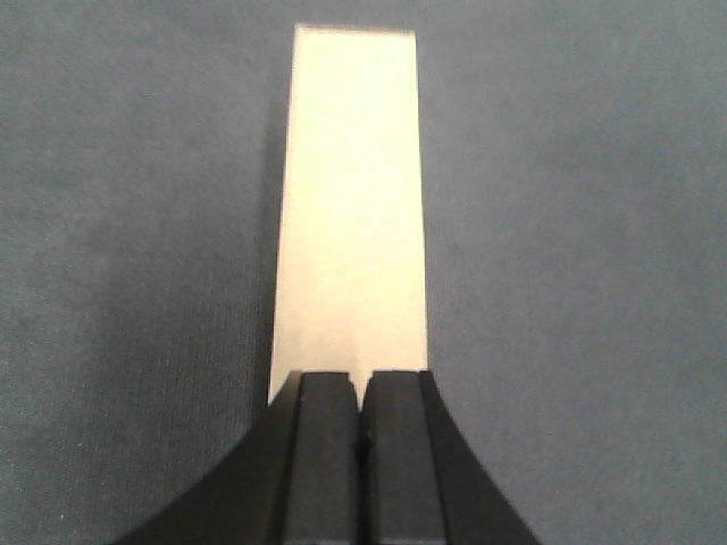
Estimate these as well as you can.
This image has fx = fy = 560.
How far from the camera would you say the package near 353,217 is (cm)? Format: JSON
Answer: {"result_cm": 22.6}
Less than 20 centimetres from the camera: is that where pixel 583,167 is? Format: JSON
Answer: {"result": false}
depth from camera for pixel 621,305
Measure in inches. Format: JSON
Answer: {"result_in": 15.3}
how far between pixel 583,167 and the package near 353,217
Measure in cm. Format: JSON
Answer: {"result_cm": 27.4}
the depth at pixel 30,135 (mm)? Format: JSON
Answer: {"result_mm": 385}
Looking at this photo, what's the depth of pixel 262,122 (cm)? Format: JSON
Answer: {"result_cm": 41.4}
